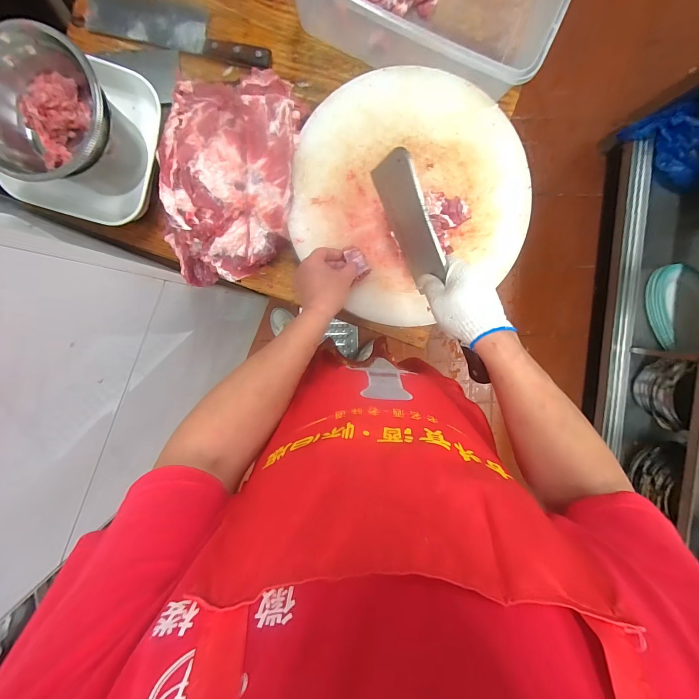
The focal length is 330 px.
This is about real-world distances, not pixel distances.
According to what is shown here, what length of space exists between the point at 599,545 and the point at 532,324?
5.460 feet

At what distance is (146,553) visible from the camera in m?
0.24

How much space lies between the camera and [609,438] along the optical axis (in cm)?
132.3

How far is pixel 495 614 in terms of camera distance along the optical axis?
177 millimetres

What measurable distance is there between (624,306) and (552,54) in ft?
3.97

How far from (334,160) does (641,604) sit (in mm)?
619

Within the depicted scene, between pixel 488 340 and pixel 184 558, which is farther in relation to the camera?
pixel 488 340

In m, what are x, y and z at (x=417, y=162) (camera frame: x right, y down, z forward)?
(0.115, -0.316, 0.556)

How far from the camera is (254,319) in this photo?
1.25 metres

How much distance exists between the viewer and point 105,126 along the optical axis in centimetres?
47.2

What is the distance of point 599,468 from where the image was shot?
1.089ft

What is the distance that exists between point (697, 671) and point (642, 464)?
1.42 metres

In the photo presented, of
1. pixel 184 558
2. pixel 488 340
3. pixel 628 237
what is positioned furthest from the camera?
pixel 628 237

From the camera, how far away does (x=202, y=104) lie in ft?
1.65

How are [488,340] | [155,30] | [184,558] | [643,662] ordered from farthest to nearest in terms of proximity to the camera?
[155,30] > [488,340] > [184,558] > [643,662]

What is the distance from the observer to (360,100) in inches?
21.36

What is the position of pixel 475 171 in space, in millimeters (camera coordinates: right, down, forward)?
(216, -306, 563)

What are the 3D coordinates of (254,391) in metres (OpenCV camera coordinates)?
(-0.109, 0.048, 0.379)

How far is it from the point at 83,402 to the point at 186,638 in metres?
0.40

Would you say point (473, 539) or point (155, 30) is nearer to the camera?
point (473, 539)

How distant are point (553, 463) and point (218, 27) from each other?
2.890 ft

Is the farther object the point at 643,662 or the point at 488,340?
the point at 488,340

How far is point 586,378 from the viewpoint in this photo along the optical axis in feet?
4.97
